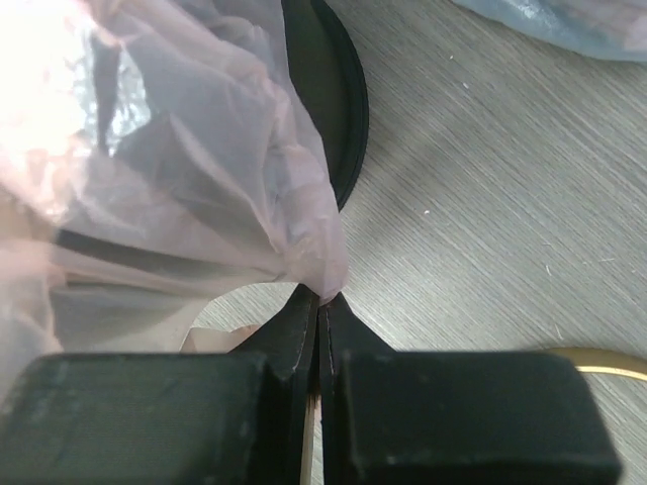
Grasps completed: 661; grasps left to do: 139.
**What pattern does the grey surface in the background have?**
Fine, wood-grain-like streaks

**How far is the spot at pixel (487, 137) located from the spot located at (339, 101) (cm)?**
Around 10.7 centimeters.

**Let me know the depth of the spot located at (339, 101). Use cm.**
About 28.0 centimeters.

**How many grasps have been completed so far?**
661 grasps have been completed.

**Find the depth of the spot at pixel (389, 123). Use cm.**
Maybe 28.6 centimeters.

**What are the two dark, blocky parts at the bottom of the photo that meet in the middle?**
They are the fingers of the gripper.

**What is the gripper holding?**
Thin, see-through pinkish plastic

